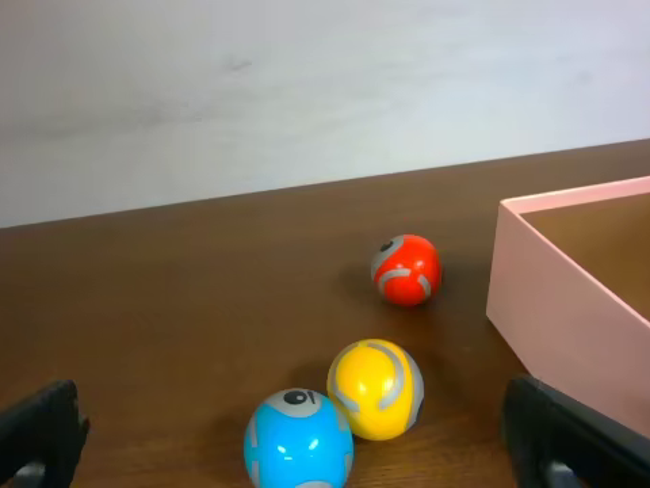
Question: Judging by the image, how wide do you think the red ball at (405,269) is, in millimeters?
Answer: 55

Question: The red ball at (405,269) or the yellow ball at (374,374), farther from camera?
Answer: red ball

